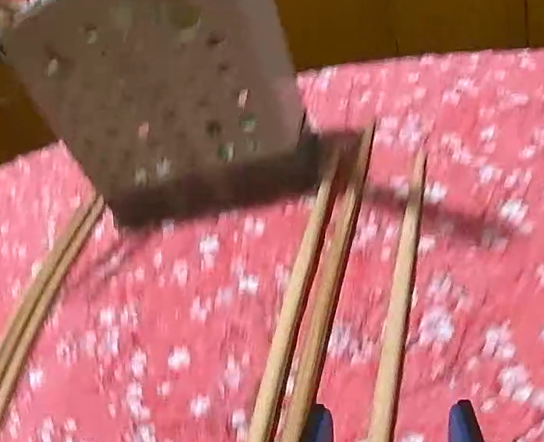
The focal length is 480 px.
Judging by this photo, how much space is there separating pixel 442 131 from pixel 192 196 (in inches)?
5.52

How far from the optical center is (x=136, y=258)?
0.256 m

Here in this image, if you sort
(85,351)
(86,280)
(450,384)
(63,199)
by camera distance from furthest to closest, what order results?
(63,199), (86,280), (85,351), (450,384)

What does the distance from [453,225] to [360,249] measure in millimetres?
41

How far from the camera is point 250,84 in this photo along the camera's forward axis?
0.214m

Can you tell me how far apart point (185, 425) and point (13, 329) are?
0.151 m

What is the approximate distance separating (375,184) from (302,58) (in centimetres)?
122.8

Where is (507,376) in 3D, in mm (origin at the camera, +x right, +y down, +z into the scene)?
(73, 48, 132)

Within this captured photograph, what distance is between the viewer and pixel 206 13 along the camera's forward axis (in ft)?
0.627

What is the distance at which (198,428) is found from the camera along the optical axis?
0.160 metres

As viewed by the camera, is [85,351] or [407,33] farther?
[407,33]

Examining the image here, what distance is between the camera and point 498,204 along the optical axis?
0.632 ft

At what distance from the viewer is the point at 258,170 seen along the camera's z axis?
246mm

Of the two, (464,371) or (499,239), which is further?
(499,239)

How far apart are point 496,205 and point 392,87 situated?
140mm

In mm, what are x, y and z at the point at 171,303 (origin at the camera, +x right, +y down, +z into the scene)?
(-47, 36, 216)

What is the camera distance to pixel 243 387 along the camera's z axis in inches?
6.58

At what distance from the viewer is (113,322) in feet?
0.731

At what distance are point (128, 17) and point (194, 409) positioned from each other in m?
0.164

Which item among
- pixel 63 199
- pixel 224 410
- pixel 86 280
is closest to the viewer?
pixel 224 410

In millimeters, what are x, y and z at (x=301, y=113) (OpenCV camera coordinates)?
(14, -57, 254)

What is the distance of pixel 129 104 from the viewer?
0.746ft

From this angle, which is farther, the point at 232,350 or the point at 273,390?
the point at 232,350
